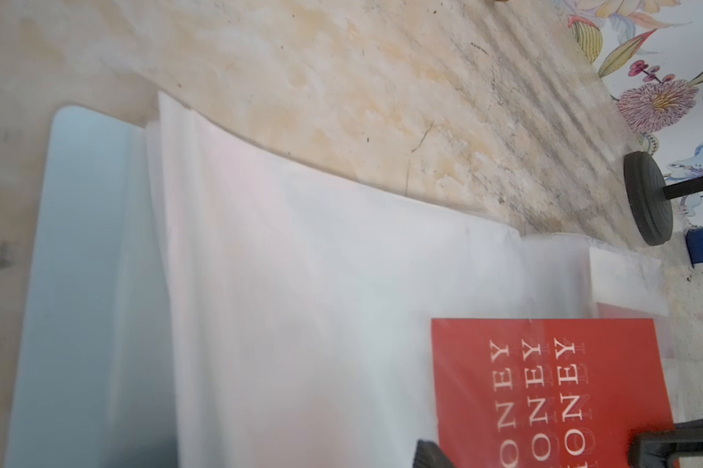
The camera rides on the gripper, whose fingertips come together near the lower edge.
Question: In gripper-forward terms, how far away is the red photo card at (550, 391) from the tips?
A: 5.6 cm B: 11.2 cm
Answer: A

Question: Left/right offset of the red photo card with respect to the end effector?
A: left: 10.4 cm B: right: 10.4 cm
Answer: B

